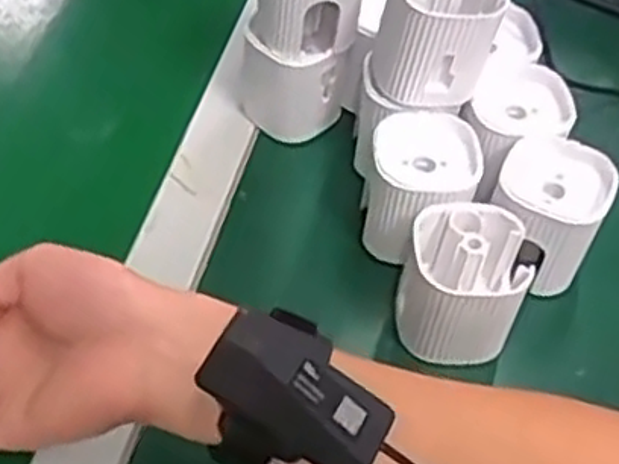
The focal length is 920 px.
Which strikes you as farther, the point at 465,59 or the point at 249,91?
the point at 249,91

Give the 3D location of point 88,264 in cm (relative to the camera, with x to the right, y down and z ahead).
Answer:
(-9.1, 1.3, 37.6)

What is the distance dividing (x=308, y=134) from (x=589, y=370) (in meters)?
0.214

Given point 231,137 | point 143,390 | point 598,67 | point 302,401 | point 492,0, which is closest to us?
point 302,401

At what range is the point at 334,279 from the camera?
1.647ft

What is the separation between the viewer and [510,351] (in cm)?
47.7

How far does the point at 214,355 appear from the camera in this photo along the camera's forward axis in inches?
12.69

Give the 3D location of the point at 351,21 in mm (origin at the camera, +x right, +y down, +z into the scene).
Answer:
(22, -115, 512)

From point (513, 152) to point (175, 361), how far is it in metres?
0.235

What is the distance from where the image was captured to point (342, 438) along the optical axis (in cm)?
32.2

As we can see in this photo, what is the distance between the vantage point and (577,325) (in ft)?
1.624

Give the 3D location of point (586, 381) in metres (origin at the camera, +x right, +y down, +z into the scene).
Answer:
(0.139, 0.075, 0.476)

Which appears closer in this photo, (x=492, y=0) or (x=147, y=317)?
(x=147, y=317)

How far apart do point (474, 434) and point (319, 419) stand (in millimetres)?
78

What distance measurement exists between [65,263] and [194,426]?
0.087 m

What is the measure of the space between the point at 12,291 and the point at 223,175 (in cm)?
19.2

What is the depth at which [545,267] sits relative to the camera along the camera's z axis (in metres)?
0.499

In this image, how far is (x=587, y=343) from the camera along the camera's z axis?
486 millimetres

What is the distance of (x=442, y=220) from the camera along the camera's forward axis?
46.4cm

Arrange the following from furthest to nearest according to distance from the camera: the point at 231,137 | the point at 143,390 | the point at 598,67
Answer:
the point at 598,67 > the point at 231,137 > the point at 143,390

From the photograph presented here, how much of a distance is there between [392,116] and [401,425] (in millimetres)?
188

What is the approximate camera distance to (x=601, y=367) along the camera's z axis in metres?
0.479

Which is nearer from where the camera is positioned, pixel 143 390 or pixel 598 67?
pixel 143 390
